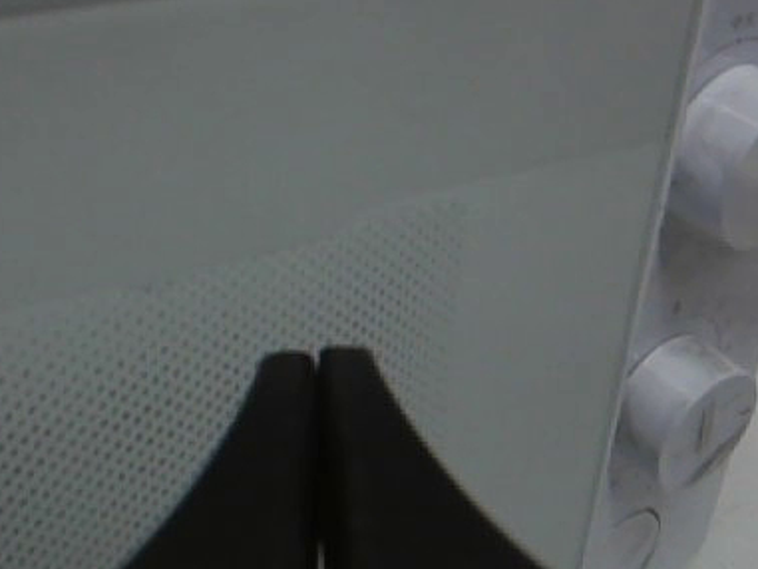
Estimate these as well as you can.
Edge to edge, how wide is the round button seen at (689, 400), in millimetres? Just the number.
30
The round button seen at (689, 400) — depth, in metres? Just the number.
0.234
